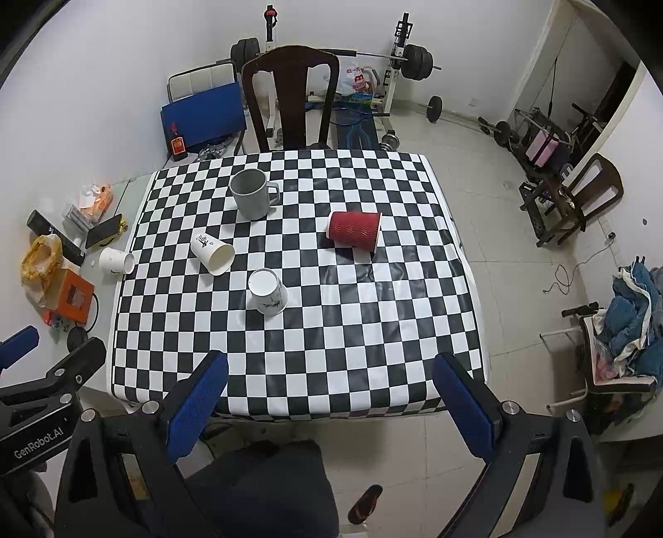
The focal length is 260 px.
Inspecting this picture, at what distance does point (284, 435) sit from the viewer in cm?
91.0

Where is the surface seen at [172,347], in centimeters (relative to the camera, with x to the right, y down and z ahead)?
(-31.9, 13.5, 43.4)

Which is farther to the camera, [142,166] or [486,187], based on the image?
[486,187]

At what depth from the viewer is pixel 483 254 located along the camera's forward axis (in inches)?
55.03

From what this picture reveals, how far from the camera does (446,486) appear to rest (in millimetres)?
841

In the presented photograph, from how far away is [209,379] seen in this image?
0.296ft

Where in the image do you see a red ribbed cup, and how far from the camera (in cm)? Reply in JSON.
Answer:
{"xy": [354, 230], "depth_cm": 48.9}

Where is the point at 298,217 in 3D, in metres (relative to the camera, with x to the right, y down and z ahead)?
(-0.072, -0.143, 0.564)

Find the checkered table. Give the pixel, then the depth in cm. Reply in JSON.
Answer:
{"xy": [372, 363], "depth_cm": 44.8}

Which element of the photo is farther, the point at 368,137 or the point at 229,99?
the point at 368,137

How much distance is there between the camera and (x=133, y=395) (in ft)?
1.25

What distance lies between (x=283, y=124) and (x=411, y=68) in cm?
122.2

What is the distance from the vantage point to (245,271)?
50.6 cm

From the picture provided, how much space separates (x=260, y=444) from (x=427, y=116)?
2.83 m

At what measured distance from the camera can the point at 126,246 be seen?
517mm

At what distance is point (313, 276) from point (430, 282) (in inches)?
9.82

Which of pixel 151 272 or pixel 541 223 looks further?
pixel 541 223

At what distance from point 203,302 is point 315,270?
0.787 ft

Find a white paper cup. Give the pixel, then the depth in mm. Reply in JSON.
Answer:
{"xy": [213, 251], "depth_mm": 448}

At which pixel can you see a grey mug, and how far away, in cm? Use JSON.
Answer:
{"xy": [253, 193], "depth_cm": 47.6}

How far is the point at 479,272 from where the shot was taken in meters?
1.34
